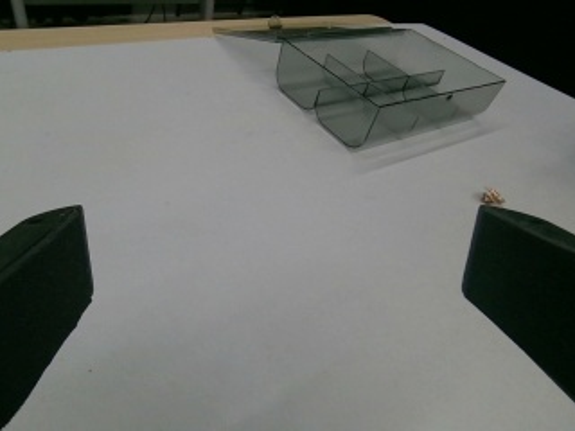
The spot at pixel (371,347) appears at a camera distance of 19.8 centimeters.
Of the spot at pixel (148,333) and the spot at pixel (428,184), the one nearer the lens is the spot at pixel (148,333).
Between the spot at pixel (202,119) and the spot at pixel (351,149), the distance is 12.5 centimeters.
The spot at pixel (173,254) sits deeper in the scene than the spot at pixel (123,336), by 4.0 centimeters.
